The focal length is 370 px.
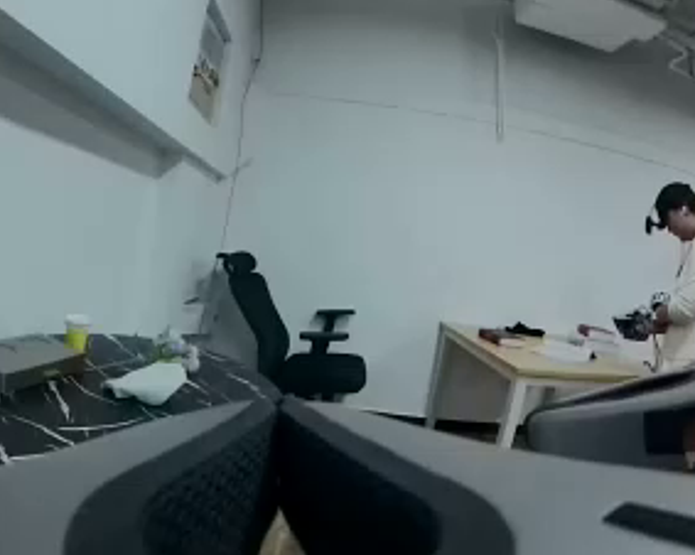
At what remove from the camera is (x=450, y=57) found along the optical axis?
2.346 metres

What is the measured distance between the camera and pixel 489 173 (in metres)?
2.430

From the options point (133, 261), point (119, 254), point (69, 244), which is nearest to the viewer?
point (69, 244)

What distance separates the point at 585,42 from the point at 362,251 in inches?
88.60

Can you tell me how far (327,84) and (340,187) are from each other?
2.366 feet

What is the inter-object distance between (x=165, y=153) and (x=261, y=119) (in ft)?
3.002

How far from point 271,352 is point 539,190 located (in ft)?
6.726

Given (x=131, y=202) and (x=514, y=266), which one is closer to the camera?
(x=131, y=202)

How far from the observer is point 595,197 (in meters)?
2.501

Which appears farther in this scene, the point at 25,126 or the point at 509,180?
the point at 509,180

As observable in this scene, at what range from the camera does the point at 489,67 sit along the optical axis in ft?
7.781

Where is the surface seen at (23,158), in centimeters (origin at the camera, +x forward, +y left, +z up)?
(70.0, 83.3, 29.2)

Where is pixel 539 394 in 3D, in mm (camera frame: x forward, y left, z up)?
(2649, -1398, -859)

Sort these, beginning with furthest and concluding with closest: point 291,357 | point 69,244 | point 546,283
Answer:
point 546,283, point 291,357, point 69,244

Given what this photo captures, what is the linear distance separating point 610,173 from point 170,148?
2945mm

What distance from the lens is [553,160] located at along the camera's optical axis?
245.7 centimetres

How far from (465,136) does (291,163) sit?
1.189m

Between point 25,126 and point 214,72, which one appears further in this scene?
point 214,72

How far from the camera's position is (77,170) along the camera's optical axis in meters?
0.951

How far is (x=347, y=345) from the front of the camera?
244.6 cm

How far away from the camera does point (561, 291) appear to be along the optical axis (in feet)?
8.354

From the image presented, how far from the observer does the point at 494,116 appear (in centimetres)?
240.3

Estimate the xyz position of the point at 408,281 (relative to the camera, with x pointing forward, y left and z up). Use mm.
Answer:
(2442, -397, -26)
